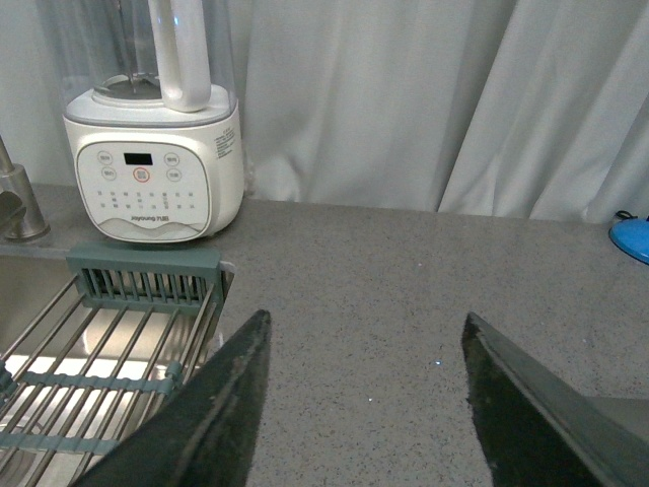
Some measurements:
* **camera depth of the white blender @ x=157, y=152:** 452 millimeters
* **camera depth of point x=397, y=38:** 537 millimeters
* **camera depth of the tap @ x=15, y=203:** 498 millimeters
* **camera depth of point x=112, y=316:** 544 millimeters
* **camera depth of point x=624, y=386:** 403 millimeters
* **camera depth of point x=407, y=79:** 560 millimeters
